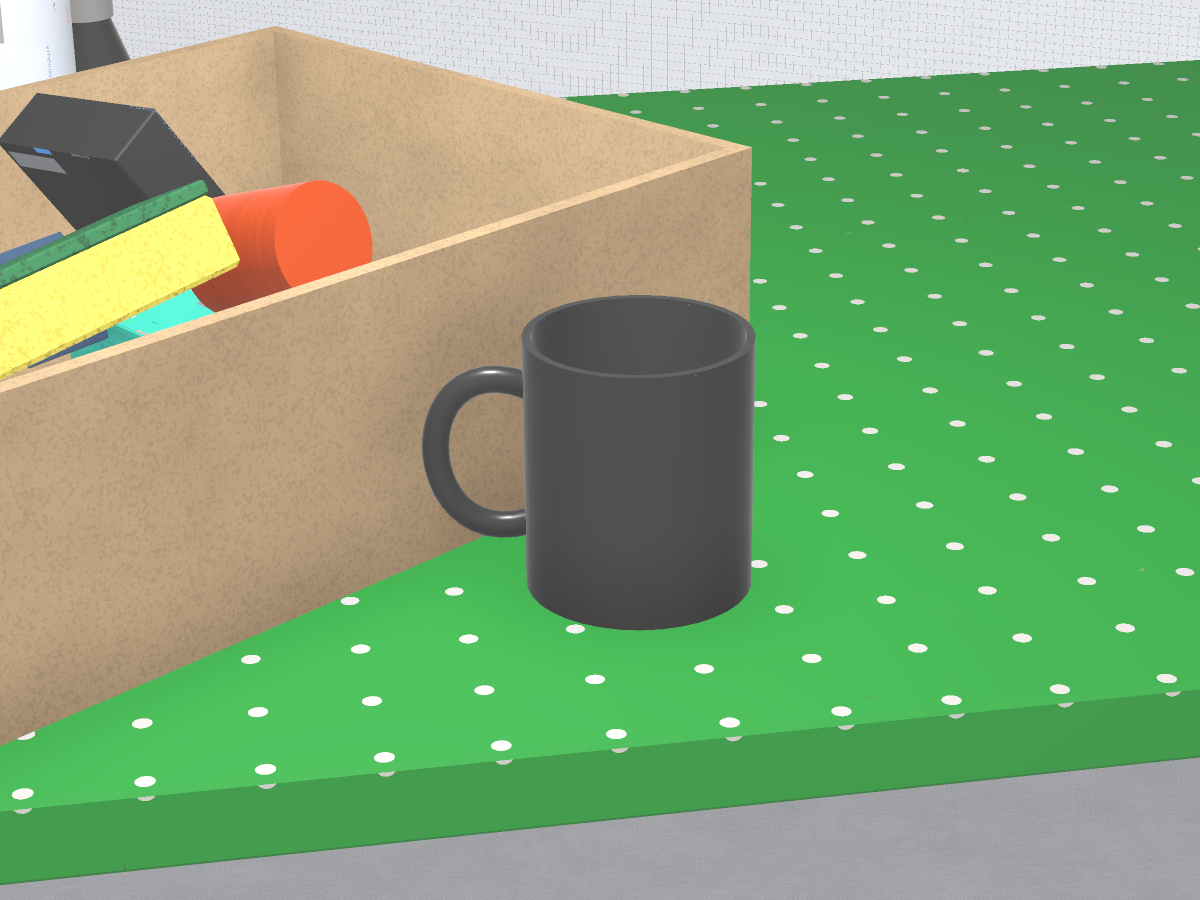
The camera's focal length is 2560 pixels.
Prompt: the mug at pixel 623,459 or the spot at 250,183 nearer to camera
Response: The mug at pixel 623,459 is in front.

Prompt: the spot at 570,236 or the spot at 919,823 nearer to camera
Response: The spot at 570,236 is in front.

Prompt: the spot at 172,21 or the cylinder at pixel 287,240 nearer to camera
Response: The cylinder at pixel 287,240 is in front.

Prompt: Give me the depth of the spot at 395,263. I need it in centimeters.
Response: About 90.6 cm.

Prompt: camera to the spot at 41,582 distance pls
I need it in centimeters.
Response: About 82.9 cm from the camera.

